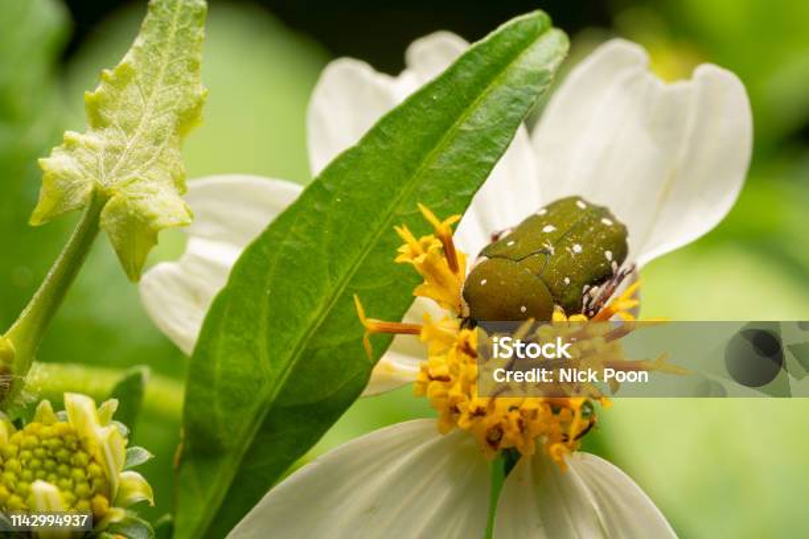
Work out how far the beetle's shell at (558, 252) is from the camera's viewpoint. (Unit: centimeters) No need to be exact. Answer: Maybe 10 cm.
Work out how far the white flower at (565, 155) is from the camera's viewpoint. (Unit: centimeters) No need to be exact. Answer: Maybe 12 cm.
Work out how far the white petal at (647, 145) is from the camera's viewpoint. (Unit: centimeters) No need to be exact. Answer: Maybe 12 cm.
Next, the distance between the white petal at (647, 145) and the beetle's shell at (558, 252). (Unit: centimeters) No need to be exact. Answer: Roughly 2 cm.
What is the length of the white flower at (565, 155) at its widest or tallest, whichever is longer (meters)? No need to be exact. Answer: Approximately 0.04 m.
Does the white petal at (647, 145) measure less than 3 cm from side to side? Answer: yes
